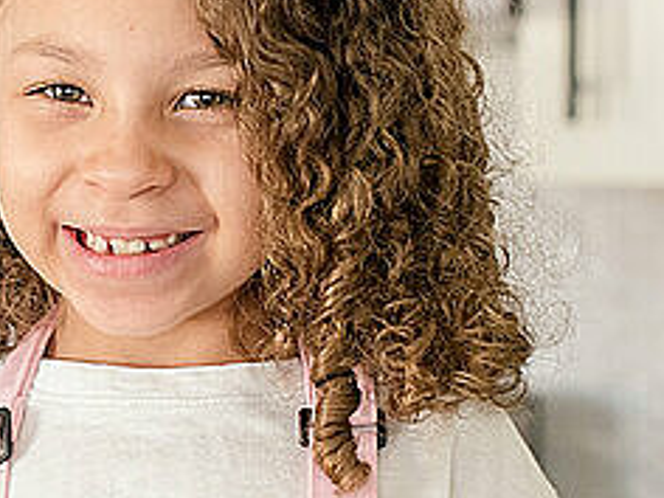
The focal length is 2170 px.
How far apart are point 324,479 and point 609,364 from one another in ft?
3.40

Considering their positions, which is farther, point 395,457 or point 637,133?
point 637,133

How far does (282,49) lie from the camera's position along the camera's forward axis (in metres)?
0.99

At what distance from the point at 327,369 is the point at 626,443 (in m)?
1.04

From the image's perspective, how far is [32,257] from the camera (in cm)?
104

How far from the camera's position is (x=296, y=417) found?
109cm

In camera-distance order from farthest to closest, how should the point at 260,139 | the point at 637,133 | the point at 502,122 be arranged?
1. the point at 637,133
2. the point at 502,122
3. the point at 260,139

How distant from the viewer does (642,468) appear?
2.06 metres

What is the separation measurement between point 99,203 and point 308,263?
11 cm

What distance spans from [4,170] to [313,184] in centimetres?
15

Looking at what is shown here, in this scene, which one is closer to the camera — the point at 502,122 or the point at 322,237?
the point at 322,237

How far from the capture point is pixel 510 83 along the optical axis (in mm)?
1922

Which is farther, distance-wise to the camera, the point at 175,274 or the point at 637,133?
the point at 637,133

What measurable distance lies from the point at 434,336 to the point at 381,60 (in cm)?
14

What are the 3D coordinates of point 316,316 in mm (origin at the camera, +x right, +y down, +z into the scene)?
(-8, 33, 1063)

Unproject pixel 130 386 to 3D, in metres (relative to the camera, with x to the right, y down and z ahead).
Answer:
(-0.10, 0.07, 1.08)

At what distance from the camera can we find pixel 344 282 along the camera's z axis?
1049 mm

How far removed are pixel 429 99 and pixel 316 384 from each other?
5.9 inches

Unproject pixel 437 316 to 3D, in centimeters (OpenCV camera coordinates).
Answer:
(5, 3, 108)

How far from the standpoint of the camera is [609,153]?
5.69 ft

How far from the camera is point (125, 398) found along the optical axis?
1.08m

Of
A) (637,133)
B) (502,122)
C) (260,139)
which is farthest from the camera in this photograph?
(637,133)

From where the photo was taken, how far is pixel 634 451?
207 centimetres
